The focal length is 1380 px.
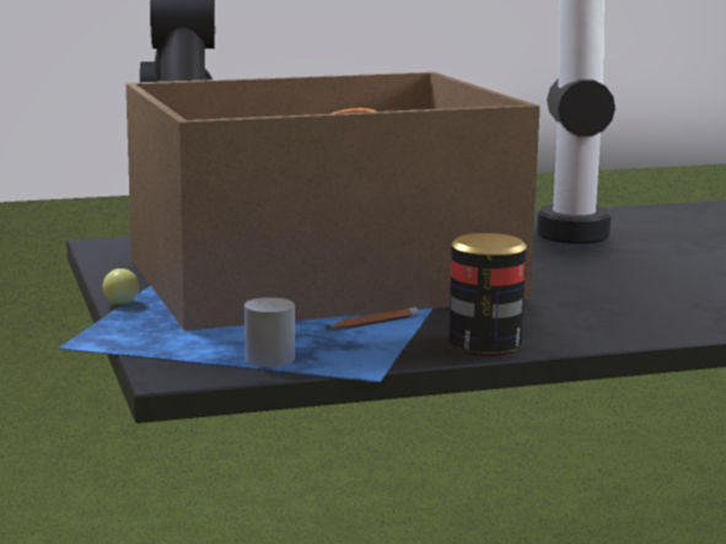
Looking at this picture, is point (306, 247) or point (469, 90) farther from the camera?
point (469, 90)

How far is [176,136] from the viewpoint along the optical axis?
55.16 inches

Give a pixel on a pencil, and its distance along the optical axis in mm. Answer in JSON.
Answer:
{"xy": [375, 318], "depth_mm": 1467}

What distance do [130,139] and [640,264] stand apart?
25.43 inches

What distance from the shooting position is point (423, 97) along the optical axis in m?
1.778

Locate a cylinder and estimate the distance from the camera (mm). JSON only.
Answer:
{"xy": [269, 332], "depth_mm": 1326}

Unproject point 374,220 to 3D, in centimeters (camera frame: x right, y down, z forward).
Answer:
(1.2, -5.5, 148.1)

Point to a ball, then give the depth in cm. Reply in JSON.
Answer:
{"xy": [121, 286], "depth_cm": 150.5}

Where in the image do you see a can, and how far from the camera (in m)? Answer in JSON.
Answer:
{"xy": [487, 294], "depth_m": 1.361}

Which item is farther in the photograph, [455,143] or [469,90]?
[469,90]

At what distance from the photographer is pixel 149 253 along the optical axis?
1594mm

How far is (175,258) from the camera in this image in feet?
4.773

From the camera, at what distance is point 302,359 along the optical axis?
1.360 metres

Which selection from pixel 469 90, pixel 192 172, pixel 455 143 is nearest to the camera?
pixel 192 172

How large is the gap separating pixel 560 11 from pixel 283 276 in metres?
0.576

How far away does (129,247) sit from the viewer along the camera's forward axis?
5.829 feet

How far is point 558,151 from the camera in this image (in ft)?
6.009

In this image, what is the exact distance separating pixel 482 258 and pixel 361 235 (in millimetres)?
176

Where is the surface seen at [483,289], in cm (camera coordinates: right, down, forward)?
(11.8, 1.7, 136.0)

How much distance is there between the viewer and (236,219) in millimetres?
1428

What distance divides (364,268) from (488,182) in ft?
0.546
